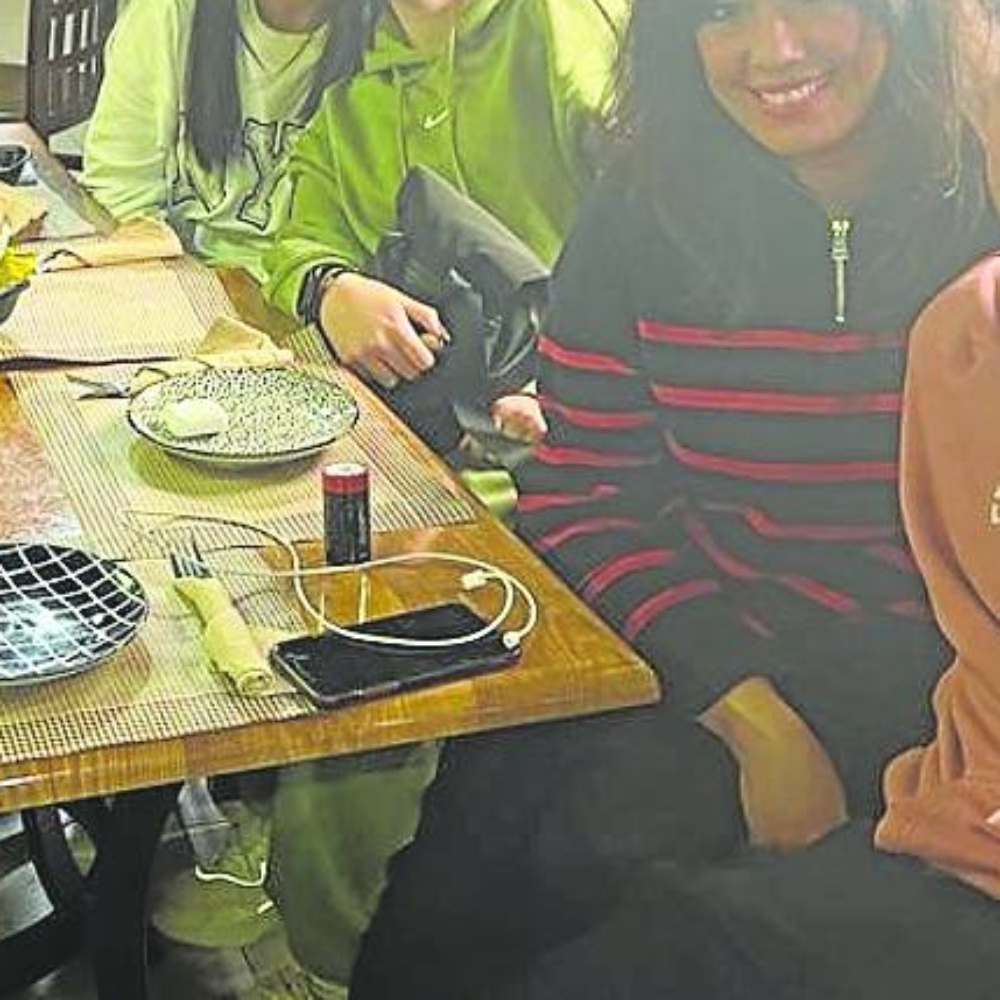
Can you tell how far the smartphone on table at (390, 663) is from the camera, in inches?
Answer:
~71.3 in
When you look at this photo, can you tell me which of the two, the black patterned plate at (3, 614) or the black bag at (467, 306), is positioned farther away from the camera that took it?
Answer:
the black bag
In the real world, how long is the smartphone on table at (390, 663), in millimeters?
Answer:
~151 mm
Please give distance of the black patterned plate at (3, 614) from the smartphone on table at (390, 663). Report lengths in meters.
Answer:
~0.266 m
